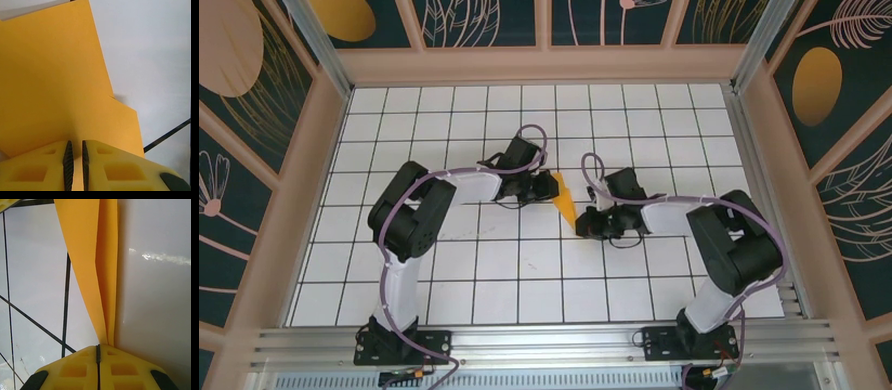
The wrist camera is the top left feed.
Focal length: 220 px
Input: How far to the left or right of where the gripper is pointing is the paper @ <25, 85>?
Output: Best guess: 18mm left.
